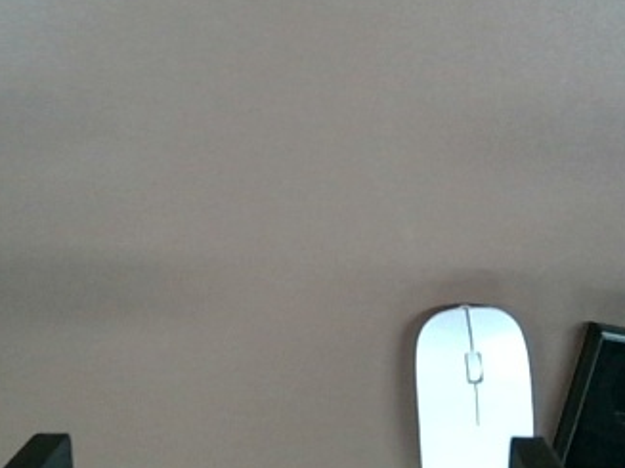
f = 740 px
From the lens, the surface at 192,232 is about 0.367 m away.
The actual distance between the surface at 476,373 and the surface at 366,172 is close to 0.112 m.
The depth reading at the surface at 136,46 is 0.346 m.
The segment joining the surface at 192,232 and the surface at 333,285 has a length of 0.075 m.
